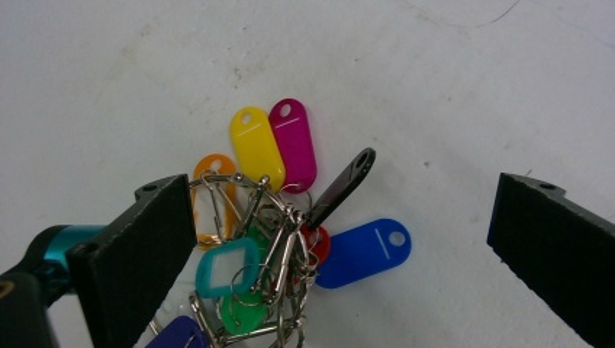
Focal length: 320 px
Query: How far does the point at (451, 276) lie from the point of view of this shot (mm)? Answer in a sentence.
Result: The depth of the point at (451, 276) is 139 mm.
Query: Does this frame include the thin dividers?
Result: no
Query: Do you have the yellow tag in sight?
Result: yes
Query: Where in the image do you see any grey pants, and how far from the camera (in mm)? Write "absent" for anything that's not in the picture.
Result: absent
